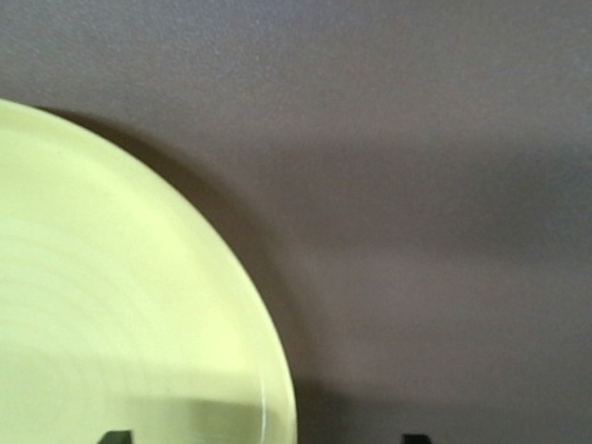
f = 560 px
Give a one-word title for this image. Tableware
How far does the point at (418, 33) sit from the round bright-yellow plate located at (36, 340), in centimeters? 14.0
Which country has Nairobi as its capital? Nairobi is the capital of Kenya.
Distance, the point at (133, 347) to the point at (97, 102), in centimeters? 7.1
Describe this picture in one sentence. A close-up view from above shows part of a shiny yellow-green plate on a plain greyish-brown surface, with two small dark tips at the bottom edge.
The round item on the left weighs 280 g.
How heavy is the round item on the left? It weighs 280 g.
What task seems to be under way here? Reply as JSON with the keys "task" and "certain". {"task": "possibly approaching or handling the dish", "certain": false}
